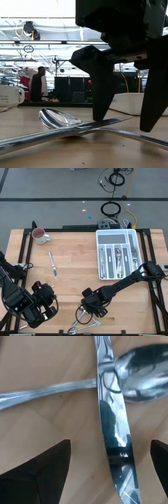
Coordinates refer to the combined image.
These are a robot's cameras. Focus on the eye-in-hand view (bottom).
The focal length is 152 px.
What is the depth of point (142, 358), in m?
0.098
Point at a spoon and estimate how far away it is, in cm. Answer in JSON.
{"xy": [151, 370], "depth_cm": 9.7}
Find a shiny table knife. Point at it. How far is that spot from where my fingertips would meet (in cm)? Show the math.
Where the fingertips would meet: pixel (110, 447), depth ≈ 10.9 cm
Shiny table knife: pixel (115, 436), depth ≈ 9.8 cm
Ahead = object depth - fingertip depth = 9.8 - 10.9 = -1.1 cm
Right of the fingertips ≈ 0.2 cm
Down from the fingertips ≈ -0.9 cm
Straight-line distance = sqrt(ahead^2 + right^2 + down^2) = sqrt((-1.1)^2 + 0.2^2 + (-0.9)^2) = 1.4 cm
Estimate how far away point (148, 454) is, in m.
0.112
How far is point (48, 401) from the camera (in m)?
0.109
